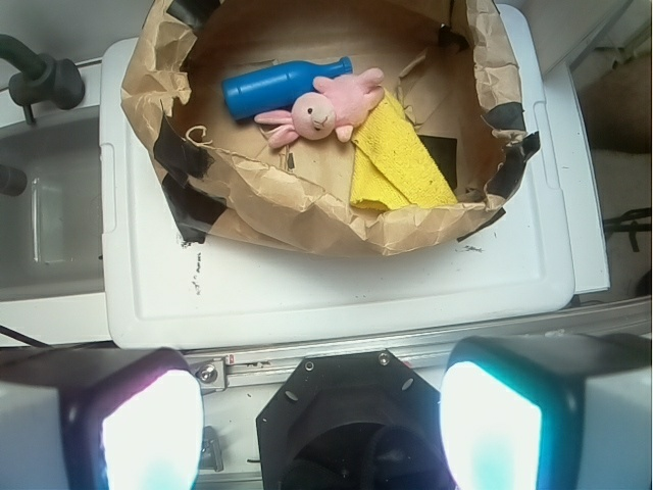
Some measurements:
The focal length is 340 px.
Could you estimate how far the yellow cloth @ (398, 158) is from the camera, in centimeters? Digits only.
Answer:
25.6
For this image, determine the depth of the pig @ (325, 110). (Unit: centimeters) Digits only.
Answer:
26.4
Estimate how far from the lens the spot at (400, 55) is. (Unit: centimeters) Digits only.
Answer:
29.6
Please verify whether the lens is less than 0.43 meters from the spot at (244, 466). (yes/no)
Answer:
yes
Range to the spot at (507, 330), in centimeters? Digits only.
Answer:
27.4
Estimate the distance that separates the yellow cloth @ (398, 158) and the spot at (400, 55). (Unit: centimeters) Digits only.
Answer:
11.4
